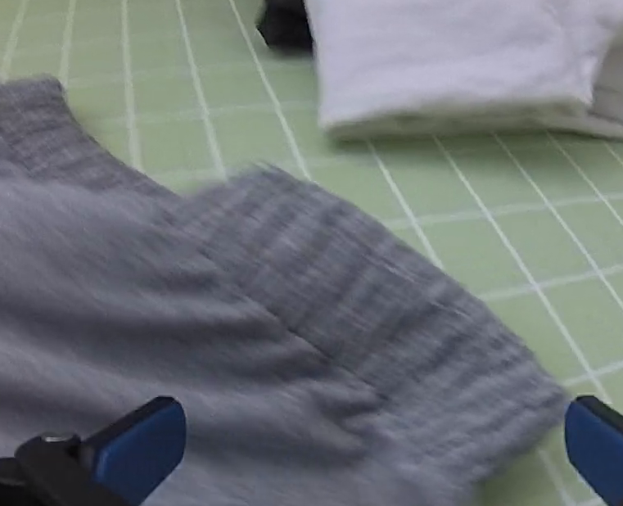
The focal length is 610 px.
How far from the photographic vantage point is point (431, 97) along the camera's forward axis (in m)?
0.272

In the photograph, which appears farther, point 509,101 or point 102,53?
point 102,53

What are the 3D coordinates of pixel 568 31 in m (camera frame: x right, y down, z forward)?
(0.128, -0.113, 0.273)

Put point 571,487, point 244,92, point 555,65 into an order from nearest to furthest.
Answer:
1. point 571,487
2. point 555,65
3. point 244,92

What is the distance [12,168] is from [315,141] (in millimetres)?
143

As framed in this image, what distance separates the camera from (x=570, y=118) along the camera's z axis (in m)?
0.314

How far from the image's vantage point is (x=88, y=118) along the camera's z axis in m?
0.291

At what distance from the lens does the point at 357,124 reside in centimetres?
28.1

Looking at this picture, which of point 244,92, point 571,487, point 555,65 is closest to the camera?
point 571,487

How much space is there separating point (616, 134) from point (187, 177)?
9.96 inches

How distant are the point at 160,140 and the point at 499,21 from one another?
174 millimetres

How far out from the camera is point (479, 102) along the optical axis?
0.272 m

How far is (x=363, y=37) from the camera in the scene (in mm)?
283

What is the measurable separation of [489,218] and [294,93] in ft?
0.416

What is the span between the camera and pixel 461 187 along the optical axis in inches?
11.17

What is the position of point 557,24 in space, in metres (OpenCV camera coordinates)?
(0.121, -0.115, 0.272)

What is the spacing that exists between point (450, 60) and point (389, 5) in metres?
0.043

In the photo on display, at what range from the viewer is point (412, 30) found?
0.913ft

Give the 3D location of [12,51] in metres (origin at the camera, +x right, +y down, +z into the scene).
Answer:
(-0.189, -0.123, 0.333)

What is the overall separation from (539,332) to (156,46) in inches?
10.68

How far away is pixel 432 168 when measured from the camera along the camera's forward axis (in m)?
0.291

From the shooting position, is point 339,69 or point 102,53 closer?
point 339,69

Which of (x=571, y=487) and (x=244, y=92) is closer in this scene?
(x=571, y=487)
